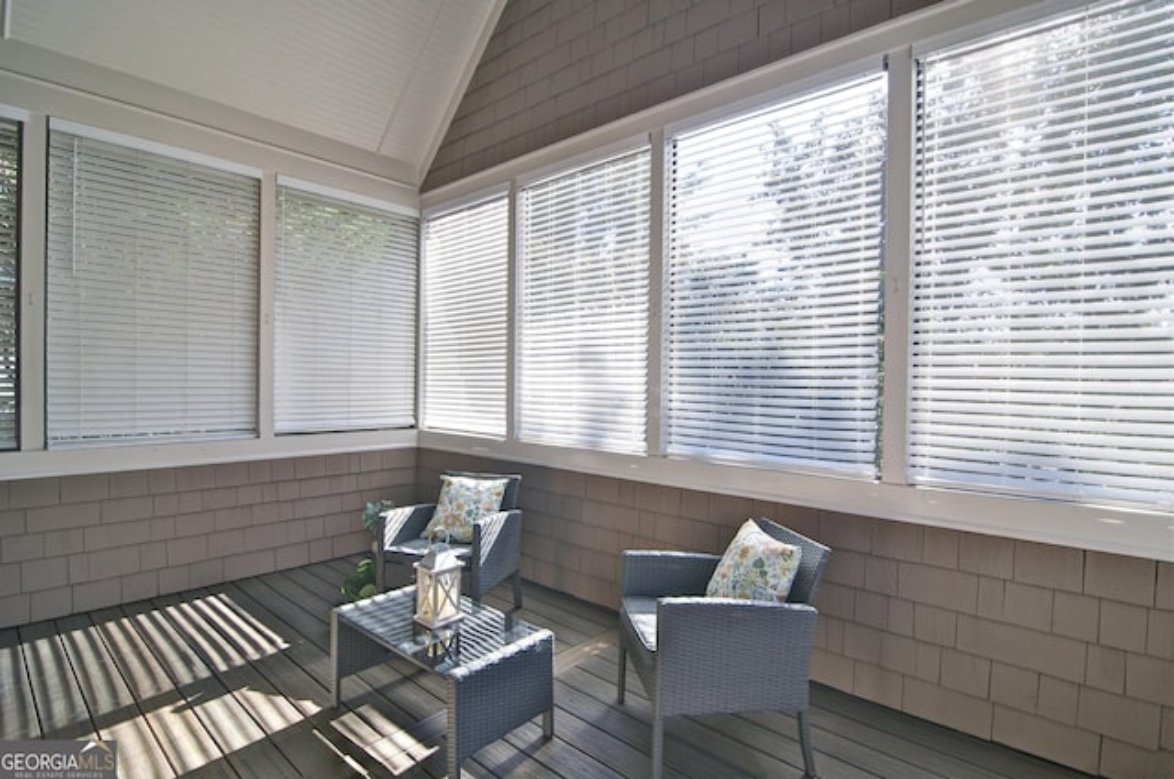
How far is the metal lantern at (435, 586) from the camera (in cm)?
232.8
